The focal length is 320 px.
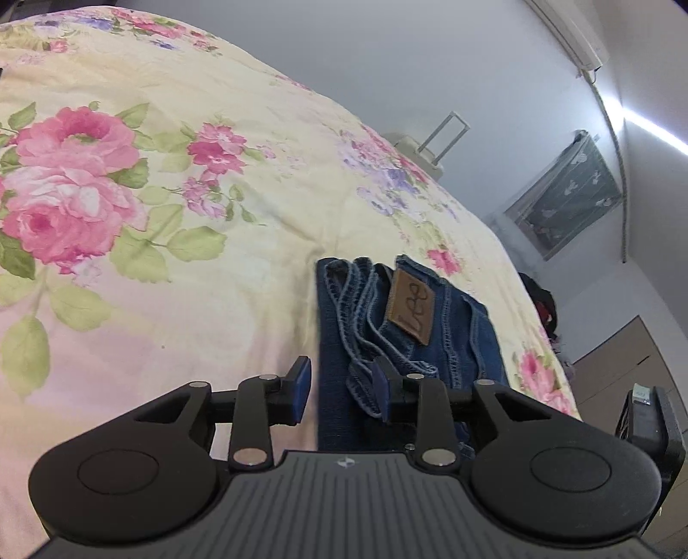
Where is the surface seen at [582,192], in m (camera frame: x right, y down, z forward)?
(2.076, -0.810, 2.130)

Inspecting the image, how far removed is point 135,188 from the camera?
0.235 meters

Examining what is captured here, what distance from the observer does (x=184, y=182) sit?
279 mm

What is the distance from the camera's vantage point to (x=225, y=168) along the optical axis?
1.085ft

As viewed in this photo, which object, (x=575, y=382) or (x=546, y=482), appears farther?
(x=575, y=382)

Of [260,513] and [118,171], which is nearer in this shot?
[260,513]

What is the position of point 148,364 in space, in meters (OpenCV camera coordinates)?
(-0.122, 0.049, 0.168)

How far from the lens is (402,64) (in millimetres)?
1603

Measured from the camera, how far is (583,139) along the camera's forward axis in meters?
1.806

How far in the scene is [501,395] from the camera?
3.41 inches

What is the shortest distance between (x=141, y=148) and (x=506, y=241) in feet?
9.121

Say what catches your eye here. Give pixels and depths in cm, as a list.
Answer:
- flowered bedspread [171,214]: 24.9 cm
- pale suitcase [419,153]: 187.4 cm
- grey cloth [567,198]: 219.4 cm

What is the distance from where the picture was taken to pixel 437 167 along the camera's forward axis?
191.7 cm

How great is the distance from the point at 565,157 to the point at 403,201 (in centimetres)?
225.1

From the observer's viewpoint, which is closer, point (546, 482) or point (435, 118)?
point (546, 482)

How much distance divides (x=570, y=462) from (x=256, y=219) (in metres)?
0.323

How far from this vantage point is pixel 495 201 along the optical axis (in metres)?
2.263

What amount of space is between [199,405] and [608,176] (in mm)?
3205
